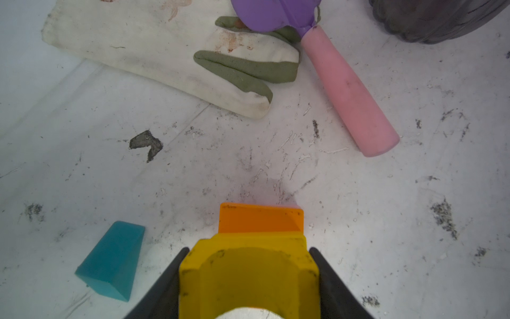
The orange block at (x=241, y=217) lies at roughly 12.4 cm from the camera.
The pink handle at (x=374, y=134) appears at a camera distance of 12.8 cm.
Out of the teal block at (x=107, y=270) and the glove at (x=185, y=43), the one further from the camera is the glove.
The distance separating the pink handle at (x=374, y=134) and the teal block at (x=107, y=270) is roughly 21.4 cm.
